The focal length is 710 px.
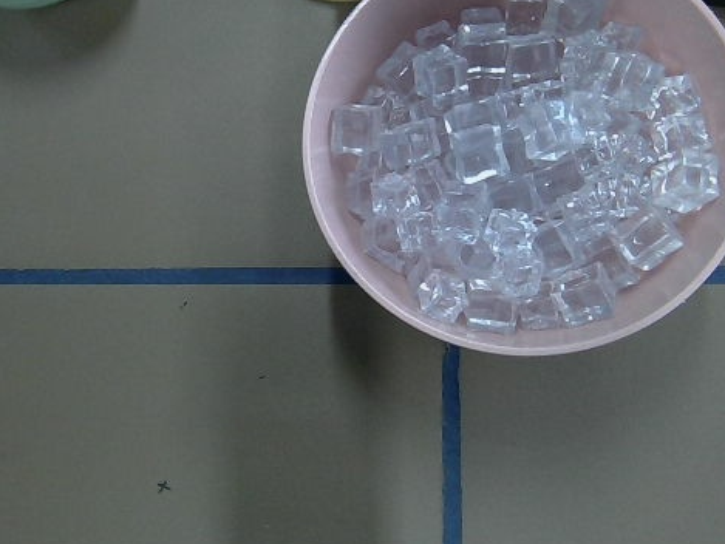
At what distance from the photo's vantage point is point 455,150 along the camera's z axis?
364 mm

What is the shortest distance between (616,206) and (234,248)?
0.709ft

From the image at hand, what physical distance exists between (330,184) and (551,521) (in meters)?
0.218

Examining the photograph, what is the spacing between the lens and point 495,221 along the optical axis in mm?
357

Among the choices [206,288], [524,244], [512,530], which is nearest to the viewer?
[524,244]

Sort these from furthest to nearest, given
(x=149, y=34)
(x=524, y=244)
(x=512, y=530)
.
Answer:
(x=149, y=34)
(x=512, y=530)
(x=524, y=244)

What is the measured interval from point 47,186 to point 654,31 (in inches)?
14.27

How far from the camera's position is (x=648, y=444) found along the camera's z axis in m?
0.397

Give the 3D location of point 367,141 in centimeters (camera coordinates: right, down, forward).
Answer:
(0.2, -6.8, 37.2)

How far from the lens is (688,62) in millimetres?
351

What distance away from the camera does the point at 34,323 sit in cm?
43.5

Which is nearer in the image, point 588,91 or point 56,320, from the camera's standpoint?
point 588,91

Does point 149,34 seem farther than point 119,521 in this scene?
Yes

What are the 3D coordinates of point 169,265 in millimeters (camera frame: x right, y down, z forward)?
(-119, -4, 434)

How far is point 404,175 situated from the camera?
1.213 feet

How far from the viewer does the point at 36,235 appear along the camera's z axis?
1.457 ft

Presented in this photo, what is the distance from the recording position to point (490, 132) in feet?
1.175

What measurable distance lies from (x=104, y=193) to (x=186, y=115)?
0.237 ft

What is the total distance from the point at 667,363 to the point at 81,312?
343 mm

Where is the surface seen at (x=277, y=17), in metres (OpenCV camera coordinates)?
(-0.054, -0.162, 0.453)

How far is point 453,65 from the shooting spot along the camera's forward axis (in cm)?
37.1

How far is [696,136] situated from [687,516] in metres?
0.199

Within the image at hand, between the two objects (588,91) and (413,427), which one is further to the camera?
(413,427)
